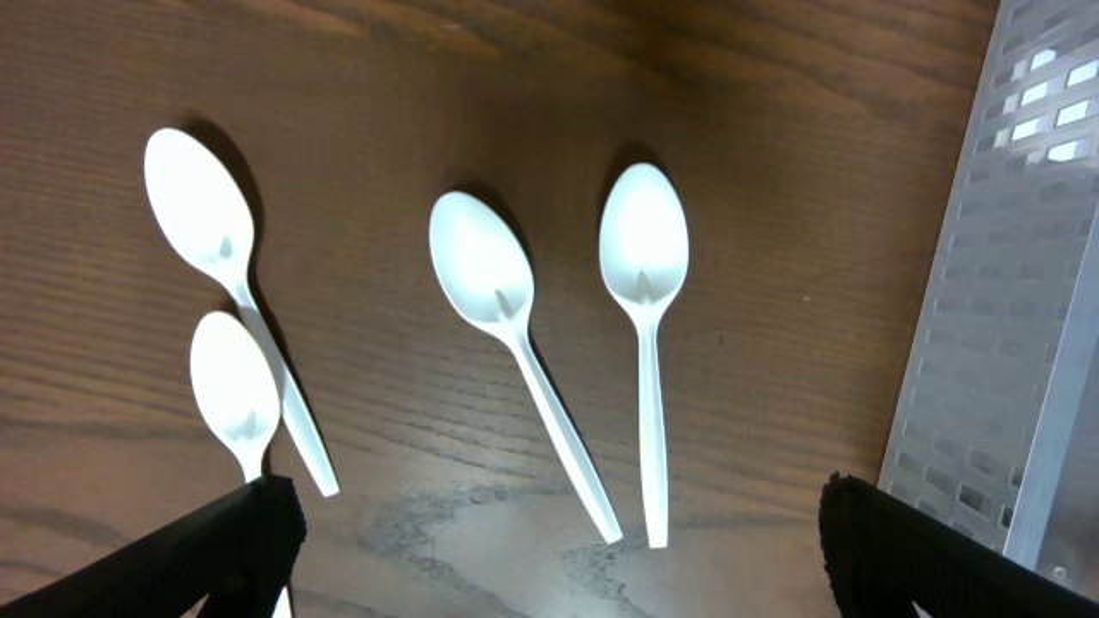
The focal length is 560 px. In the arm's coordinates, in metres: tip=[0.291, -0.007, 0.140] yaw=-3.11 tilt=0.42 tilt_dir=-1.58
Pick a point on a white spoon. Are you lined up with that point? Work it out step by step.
White spoon: at (230, 371)
Going straight down, the gripper lands at: (545, 375)
Error right in the image ≈ -0.134 m
Error up in the image ≈ 0.001 m
Image right, in the arm's axes = (cos(yaw), sin(yaw)) = (cos(-3.11), sin(-3.11)) = (-1.000, -0.032)
Image up, in the arm's axes = (-sin(yaw), cos(yaw)) = (0.032, -1.000)
Move = error right × image right + error up × image up = -0.134 × (-1.000, -0.032) + 0.001 × (0.032, -1.000) = (0.134, 0.003) m
New position = tip + move = (0.291, -0.007) + (0.134, 0.003) = (0.425, -0.004) m
Distance to move = √(0.134² + 0.003²) = 0.134 m
Lined up (within 0.02 m)? 0.134 ≥ 0.02, so no
